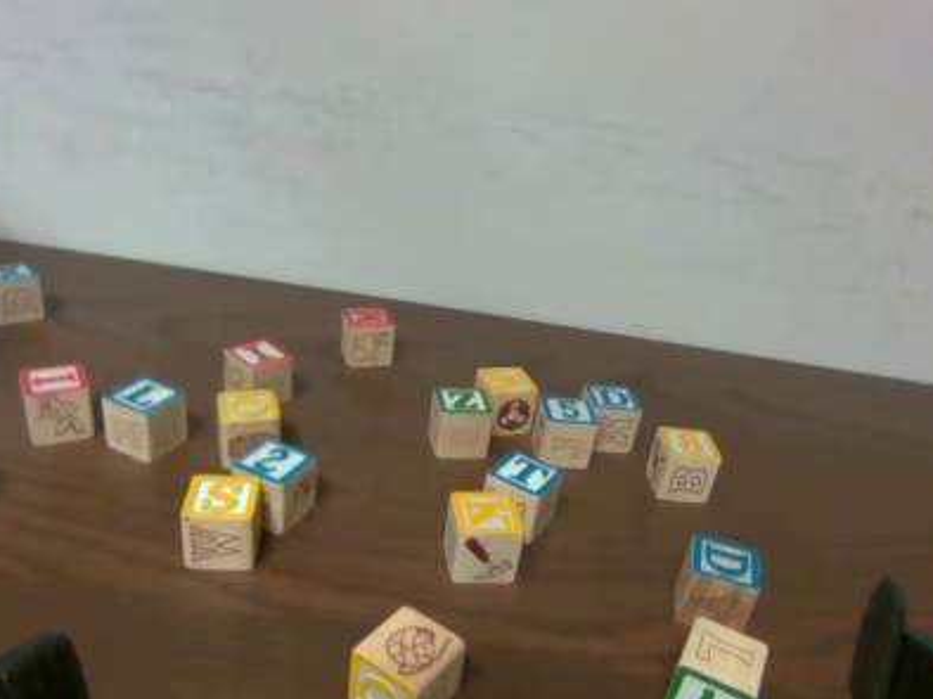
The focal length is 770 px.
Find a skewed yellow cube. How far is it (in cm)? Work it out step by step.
Position in the image: (219, 517)
Edges: (220, 475), (220, 569)
Apparent span = 569 - 475 = 94 px
Physical span ~ 4.1 cm
Depth = focal length * physical span / apparent span = 770 * 4.1 / 94 = 33.6 cm
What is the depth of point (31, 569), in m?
0.323
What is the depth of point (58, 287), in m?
0.559
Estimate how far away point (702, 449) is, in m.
0.424
